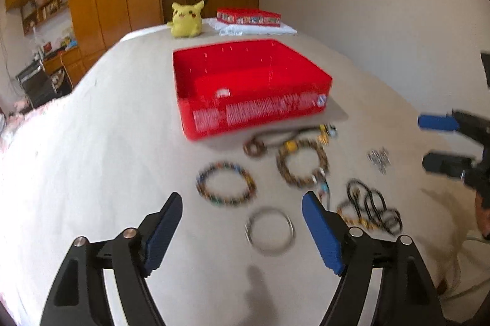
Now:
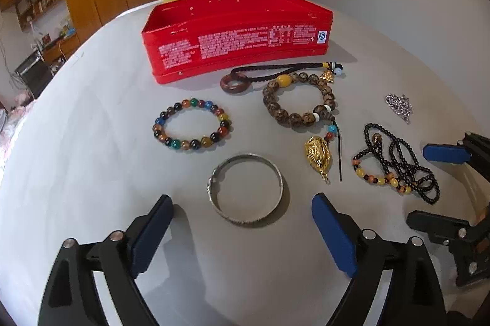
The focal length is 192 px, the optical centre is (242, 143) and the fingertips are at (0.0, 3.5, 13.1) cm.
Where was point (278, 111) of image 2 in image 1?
[288, 174]
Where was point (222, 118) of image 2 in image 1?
[248, 180]
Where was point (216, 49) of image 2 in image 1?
[239, 117]
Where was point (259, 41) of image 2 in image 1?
[272, 110]
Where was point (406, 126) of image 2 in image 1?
[382, 177]
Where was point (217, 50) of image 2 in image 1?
[239, 118]
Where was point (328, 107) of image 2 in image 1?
[322, 171]
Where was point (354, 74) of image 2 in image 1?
[345, 133]
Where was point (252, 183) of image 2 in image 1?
[273, 228]
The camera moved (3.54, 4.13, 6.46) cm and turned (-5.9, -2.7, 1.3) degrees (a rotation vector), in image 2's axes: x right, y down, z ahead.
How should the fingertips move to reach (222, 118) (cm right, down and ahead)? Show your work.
Same point in image 1: (248, 180)
Lens distortion: small
With the camera's turn undone = (248, 180) rotated by (5.9, 2.7, -1.3) degrees = (258, 160)
Parallax in y = 160 - 118 = 42 px
Pixels from centre = 160 - 143 = 17 px
Depth = (focal length * move down - pixels from centre * move ahead) / parallax = (192 * 4.13 - 17 * 6.46) / 42 = (792.96 - 109.82) / 42 = 683.14 / 42 = 16.3 cm
Right of the camera = (x - centre x) * depth / focal length = (222 - 242) * 16.3 / 192 = -1.7 cm
Down from the camera = (y - centre y) * depth / focal length = (118 - 143) * 16.3 / 192 = -2.1 cm
From the fingertips = (right, down, depth) - fingertips = (-1.7, -2.1, 16.3) - (0.0, 3.5, 13.1) = (-1.7, -5.6, 3.2) cm
Is that point where the fingertips would close? no
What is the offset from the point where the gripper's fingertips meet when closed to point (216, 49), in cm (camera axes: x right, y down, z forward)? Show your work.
Same point in image 1: (239, 117)
Lens distortion: too large to triangulate
Depth by eye ~ 19.3 cm
Right of the camera ~ -2.9 cm
Down from the camera ~ -10.4 cm
From the fingertips = (right, down, depth) - fingertips = (-2.9, -10.4, 19.3) - (0.0, 3.5, 13.1) = (-2.9, -13.9, 6.2) cm
Is that point where the fingertips would close? no
